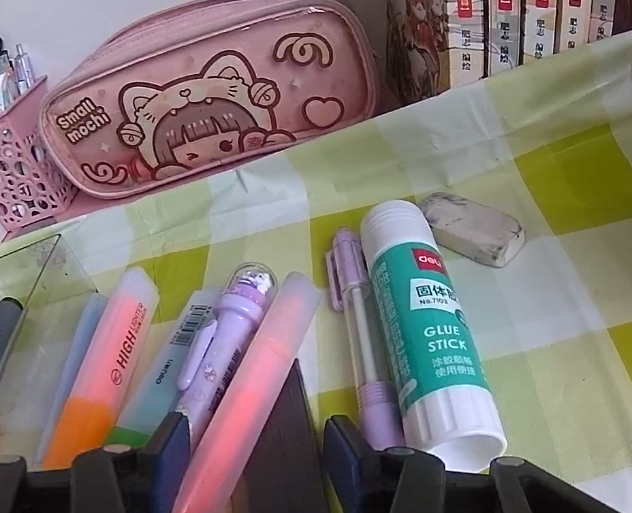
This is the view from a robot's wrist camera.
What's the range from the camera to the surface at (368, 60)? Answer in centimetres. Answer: 29.8
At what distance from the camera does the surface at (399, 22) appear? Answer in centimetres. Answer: 31.5
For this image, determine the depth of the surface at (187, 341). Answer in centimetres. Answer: 20.0
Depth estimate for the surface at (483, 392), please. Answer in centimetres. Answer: 13.7
